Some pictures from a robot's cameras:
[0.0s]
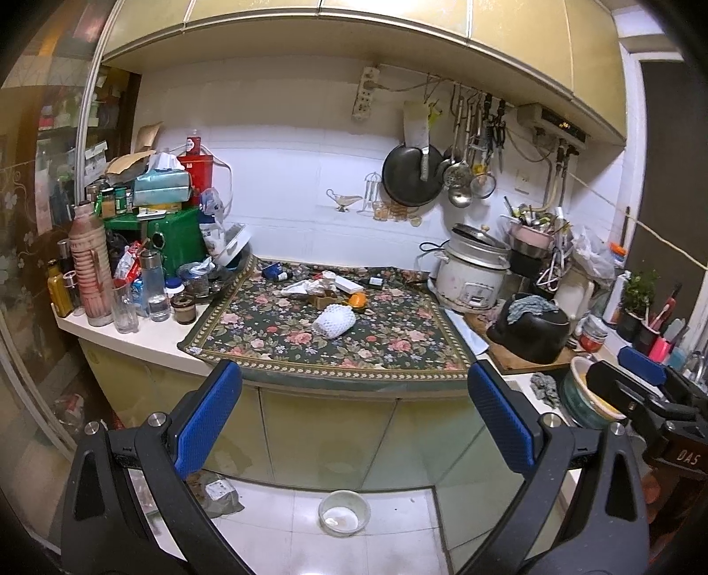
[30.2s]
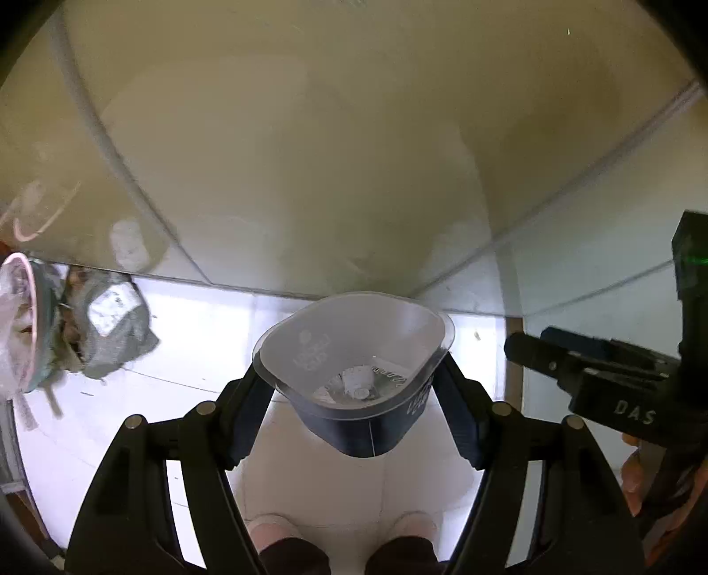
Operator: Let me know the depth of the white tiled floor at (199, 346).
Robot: 0.461 metres
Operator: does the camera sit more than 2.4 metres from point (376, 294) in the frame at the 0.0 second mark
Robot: No
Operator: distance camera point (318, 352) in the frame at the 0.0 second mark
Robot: 0.626 metres
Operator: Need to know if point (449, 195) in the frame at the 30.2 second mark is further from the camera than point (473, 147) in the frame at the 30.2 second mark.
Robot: Yes
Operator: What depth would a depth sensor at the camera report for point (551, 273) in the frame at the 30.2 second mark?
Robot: 0.306 metres
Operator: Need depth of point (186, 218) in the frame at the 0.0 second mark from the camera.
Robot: 0.717 metres
